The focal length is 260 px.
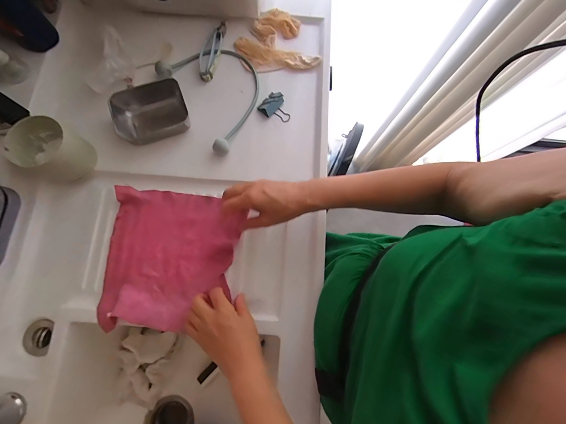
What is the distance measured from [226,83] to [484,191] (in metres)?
0.503

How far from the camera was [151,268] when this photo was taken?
18.36 inches

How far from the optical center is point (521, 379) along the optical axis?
0.511 ft

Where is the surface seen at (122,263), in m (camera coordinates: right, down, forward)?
(-0.294, 0.094, 0.468)

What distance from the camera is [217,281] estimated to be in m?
0.463

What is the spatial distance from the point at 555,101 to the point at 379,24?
80.0 cm

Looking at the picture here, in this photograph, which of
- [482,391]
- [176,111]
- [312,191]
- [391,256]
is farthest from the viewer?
[176,111]

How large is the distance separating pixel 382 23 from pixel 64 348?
1.074 m

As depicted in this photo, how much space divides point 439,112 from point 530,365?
1179mm

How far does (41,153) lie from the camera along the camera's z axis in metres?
0.479

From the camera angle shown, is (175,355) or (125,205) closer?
(125,205)

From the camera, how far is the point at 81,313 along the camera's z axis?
437 millimetres

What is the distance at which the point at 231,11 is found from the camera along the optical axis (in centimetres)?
54.5

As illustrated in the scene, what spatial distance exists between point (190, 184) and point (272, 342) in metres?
0.331

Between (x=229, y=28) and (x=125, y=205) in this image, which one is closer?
(x=125, y=205)

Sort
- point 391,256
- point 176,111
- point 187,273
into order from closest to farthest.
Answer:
1. point 391,256
2. point 187,273
3. point 176,111

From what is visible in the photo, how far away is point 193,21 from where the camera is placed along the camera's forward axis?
1.915 ft

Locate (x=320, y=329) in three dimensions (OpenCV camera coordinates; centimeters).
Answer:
(5.5, 17.3, 37.5)

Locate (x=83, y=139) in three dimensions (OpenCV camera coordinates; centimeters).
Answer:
(-38.6, -14.0, 49.5)

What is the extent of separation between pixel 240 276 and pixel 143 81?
44.3cm

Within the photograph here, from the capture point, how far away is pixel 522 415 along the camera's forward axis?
147 mm

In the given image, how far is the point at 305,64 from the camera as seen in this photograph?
557mm

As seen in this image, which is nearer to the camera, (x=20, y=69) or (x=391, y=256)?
(x=391, y=256)
